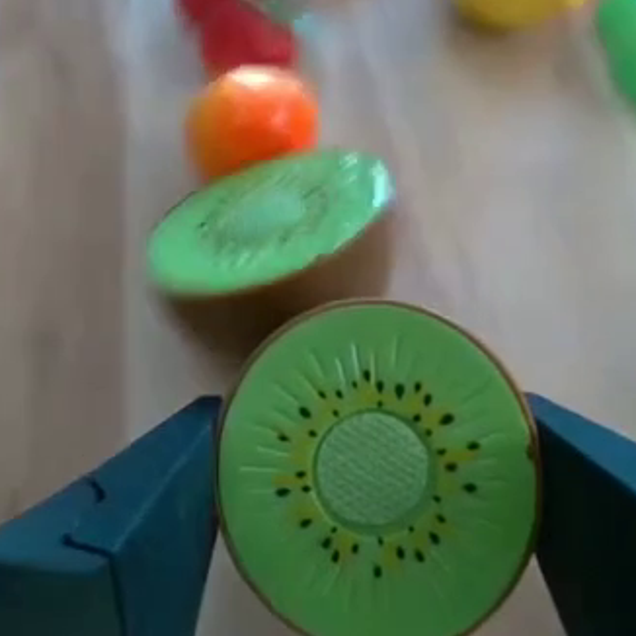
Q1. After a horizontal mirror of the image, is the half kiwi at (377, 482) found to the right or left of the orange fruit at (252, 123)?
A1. Left.

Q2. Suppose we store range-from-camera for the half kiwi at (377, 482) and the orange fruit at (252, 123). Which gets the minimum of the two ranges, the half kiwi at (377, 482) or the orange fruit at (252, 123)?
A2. The half kiwi.

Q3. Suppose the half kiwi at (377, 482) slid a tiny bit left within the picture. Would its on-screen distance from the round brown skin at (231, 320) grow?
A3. No.

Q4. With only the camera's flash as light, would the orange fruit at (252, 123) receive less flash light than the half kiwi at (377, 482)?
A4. Yes.

